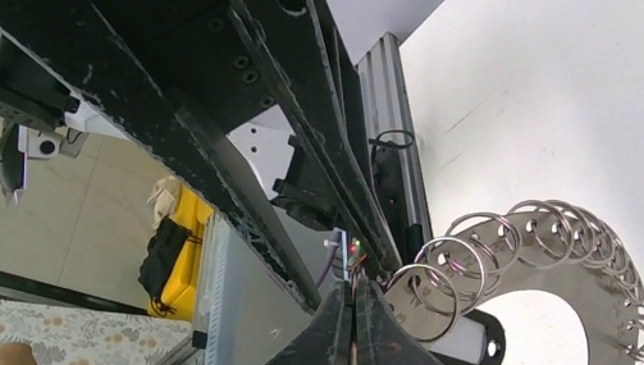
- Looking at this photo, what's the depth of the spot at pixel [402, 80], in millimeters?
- 737 millimeters from the camera.
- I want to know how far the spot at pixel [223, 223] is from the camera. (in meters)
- It's 1.079 meters away.
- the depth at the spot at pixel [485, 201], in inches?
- Maybe 19.8 inches.
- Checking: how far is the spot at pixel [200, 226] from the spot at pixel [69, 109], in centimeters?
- Around 217.0 centimeters, point to point.
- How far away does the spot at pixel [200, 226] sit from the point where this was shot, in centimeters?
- Roughly 259.7 centimeters.
